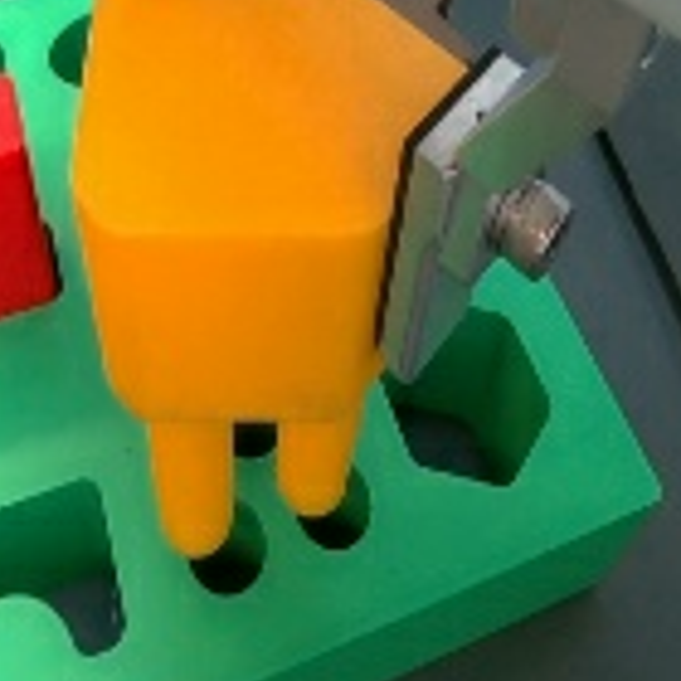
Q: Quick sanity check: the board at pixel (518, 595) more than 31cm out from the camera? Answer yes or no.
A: no
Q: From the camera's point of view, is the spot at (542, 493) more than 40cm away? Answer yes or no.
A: no
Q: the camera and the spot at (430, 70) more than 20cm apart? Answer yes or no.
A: no
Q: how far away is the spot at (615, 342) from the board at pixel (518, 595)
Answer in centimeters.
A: 11.5cm
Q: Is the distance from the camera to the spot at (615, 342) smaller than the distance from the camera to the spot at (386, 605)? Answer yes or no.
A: no
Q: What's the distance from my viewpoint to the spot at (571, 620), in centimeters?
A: 26.5cm
